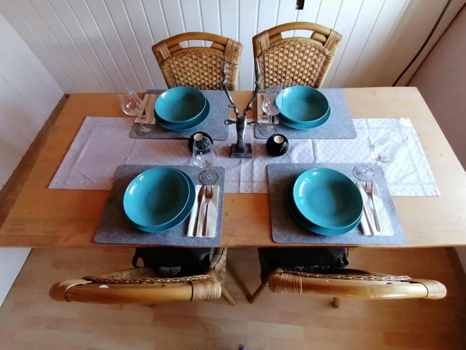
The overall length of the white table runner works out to 128.3 cm.
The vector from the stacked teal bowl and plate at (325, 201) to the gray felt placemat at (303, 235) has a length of 13.9 cm.
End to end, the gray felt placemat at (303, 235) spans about 41.5 cm.
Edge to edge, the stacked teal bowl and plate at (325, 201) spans 24.5 cm.
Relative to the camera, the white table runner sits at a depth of 106.2 cm.
